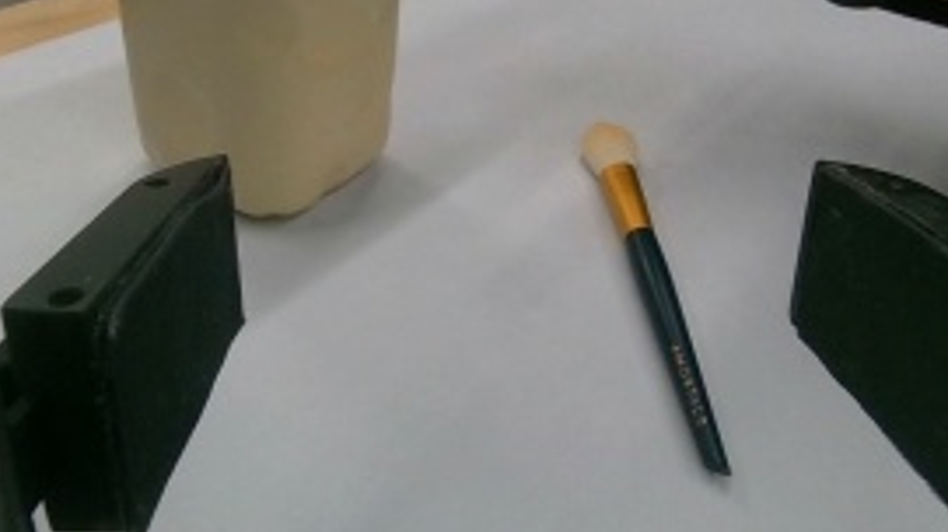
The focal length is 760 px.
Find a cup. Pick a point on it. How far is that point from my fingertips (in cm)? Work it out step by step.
Where the fingertips would meet: pixel (508, 209), depth ≈ 11.2 cm
Cup: pixel (267, 71), depth ≈ 25.1 cm
Ahead = object depth - fingertip depth = 25.1 - 11.2 = 13.9 cm
Right of the fingertips ≈ -6.7 cm
Down from the fingertips ≈ -4.3 cm
Distance = √(ahead² + right² + down²) = √(13.9² + (-6.7)² + (-4.3)²) = 16.0 cm
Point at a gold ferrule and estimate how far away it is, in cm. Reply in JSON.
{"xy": [617, 176], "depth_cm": 32.6}
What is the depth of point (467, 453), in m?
0.223
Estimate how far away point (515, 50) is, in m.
0.444
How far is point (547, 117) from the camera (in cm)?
38.5
